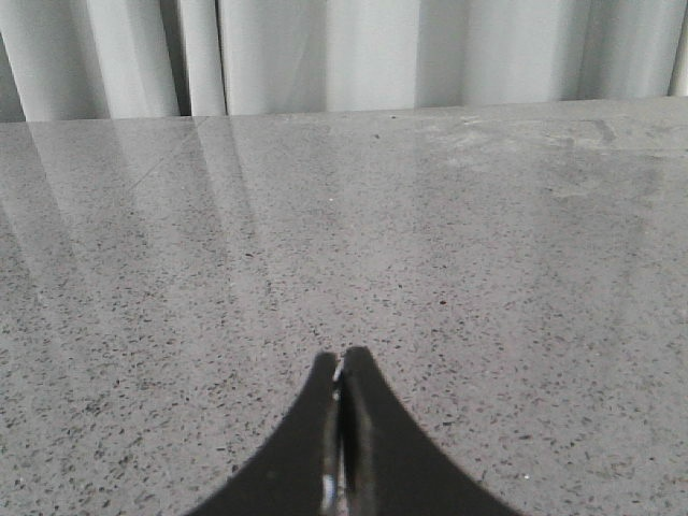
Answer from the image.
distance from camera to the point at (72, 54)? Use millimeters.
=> 657 millimeters
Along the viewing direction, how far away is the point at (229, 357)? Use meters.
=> 0.247 meters
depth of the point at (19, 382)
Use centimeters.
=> 23.9 centimeters
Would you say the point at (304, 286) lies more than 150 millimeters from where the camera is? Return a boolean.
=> true
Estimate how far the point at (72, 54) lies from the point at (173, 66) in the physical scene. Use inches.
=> 5.0 inches
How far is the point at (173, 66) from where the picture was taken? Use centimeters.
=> 64.9 centimeters
